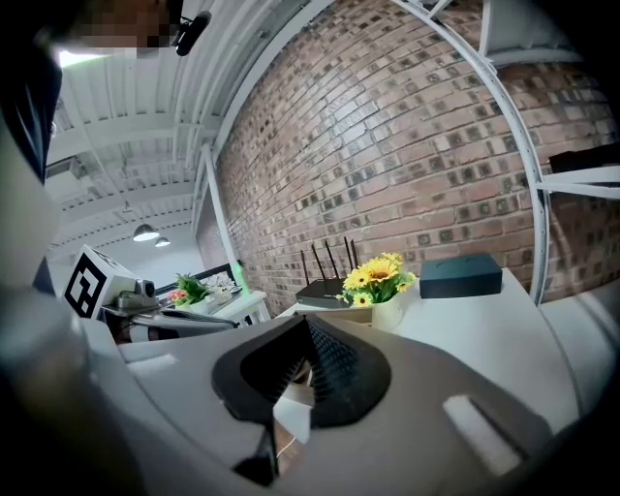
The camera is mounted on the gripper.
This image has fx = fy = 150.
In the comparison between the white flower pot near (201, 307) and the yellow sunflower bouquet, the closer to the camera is the yellow sunflower bouquet.
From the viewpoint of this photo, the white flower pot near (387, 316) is 313 mm away.
